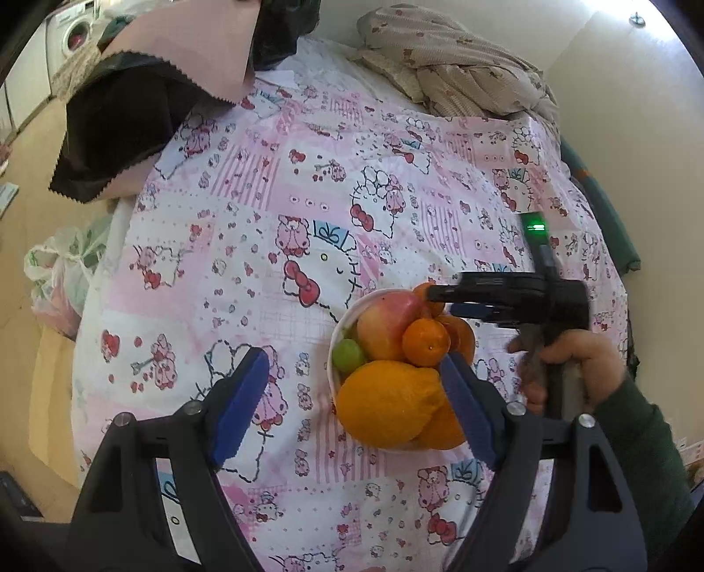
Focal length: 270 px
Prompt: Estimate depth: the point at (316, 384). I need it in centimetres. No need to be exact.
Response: The depth is 27 centimetres.

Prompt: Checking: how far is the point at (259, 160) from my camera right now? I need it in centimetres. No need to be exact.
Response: Roughly 36 centimetres.

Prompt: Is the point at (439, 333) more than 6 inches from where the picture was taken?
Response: yes

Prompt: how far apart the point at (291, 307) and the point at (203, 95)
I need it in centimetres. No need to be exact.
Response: It's about 38 centimetres.

